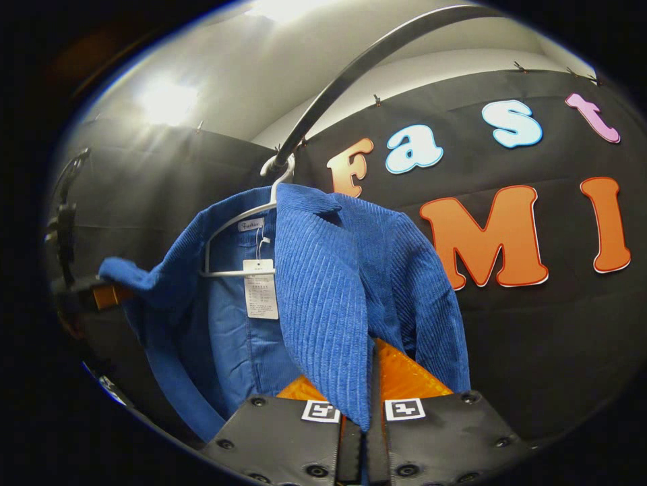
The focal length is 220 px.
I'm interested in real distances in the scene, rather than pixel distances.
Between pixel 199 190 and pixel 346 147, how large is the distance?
30.83 inches

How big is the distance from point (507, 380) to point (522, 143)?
2.689 ft

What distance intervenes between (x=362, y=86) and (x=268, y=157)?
90.5cm

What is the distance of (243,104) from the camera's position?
5.817ft

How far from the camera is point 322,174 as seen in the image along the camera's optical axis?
3.498 feet

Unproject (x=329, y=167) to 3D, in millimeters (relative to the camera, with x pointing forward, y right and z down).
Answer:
(1033, 18, -434)

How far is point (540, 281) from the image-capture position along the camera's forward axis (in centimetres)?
32.3

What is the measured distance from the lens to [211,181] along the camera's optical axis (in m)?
0.985

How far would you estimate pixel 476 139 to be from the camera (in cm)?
48.7

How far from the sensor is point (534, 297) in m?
0.328

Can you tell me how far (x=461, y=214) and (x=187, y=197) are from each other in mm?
1169

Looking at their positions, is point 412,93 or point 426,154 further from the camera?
point 412,93

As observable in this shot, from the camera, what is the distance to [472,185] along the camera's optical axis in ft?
1.640

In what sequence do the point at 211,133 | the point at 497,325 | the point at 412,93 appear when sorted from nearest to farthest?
the point at 497,325 → the point at 412,93 → the point at 211,133

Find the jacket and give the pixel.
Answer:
(326, 284)

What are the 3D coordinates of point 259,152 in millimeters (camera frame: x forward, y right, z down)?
(1206, -424, -641)

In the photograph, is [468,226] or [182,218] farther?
[182,218]

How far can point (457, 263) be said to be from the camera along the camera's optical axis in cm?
51.4
